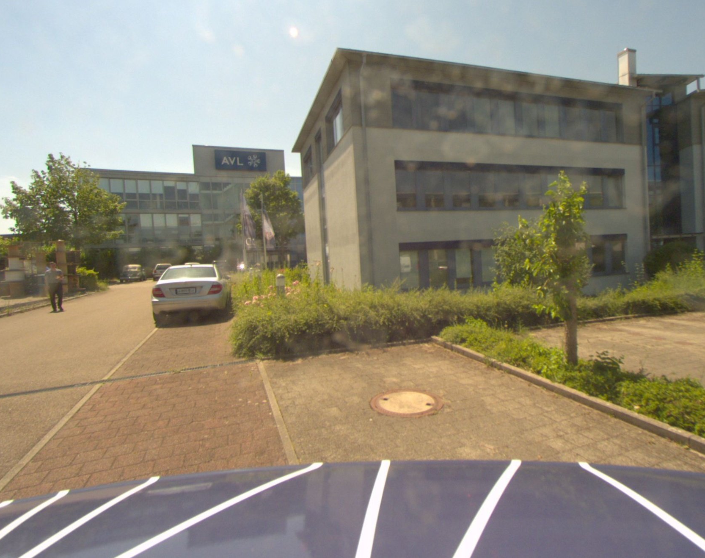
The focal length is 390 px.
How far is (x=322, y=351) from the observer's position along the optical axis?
6319 millimetres

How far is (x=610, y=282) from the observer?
57.7 feet

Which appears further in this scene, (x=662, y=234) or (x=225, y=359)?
(x=662, y=234)

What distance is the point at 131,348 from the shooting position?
26.4 feet

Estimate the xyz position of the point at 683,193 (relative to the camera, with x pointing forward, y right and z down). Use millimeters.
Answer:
(19058, 17930, -4588)

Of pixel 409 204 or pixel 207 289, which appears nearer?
pixel 207 289

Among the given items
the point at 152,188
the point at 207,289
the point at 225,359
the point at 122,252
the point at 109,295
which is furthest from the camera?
the point at 152,188

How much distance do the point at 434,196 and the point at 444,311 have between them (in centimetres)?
945

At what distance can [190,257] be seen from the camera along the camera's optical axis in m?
41.0

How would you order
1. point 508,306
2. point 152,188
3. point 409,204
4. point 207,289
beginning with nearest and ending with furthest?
point 508,306 < point 207,289 < point 409,204 < point 152,188

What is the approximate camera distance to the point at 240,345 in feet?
21.0

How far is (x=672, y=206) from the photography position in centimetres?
1963

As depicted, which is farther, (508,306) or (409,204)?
(409,204)

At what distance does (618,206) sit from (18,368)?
22282 mm

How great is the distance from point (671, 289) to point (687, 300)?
3.43 feet

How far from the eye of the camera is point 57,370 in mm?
6622

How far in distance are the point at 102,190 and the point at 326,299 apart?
33.6 metres

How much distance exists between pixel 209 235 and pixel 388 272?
124 feet

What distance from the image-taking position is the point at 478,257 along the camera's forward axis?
15.8 meters

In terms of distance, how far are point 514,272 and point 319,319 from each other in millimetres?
5940

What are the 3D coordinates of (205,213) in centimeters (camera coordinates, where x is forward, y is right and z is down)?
(4537, -1637, -747)

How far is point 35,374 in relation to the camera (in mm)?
6470

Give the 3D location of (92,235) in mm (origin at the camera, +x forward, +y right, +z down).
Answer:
(33200, -20794, -3533)
